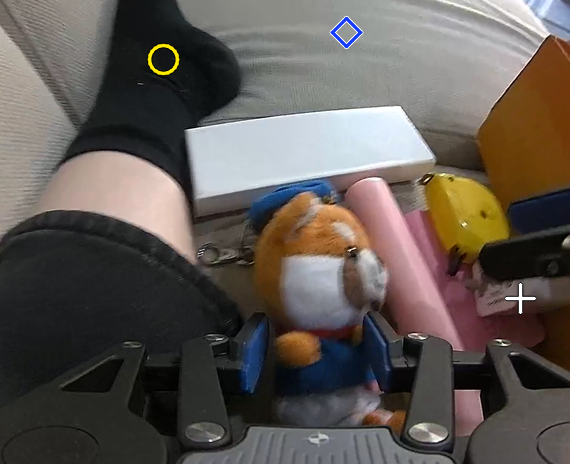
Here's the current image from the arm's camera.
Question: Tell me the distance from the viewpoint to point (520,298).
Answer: 16.7 cm.

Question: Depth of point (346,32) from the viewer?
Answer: 32.5 cm.

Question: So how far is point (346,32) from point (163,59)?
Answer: 18.1 cm.

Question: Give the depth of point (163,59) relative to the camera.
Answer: 24.4 cm.

